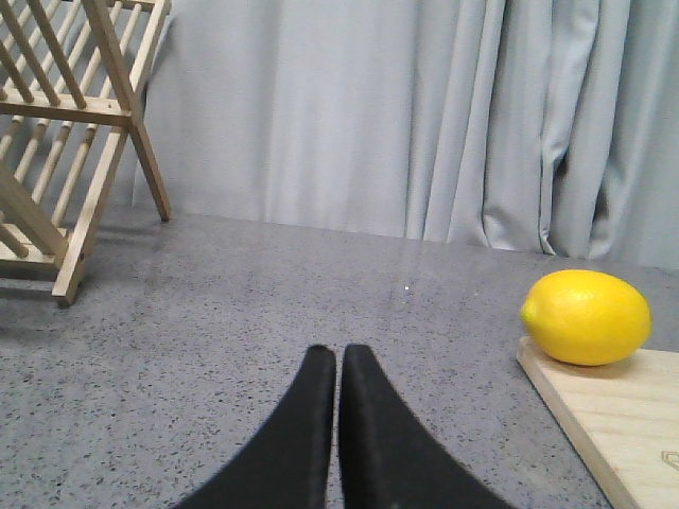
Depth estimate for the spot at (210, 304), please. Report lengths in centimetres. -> 44 centimetres.
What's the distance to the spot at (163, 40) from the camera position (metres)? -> 0.65 metres.
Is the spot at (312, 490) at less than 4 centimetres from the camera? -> No.
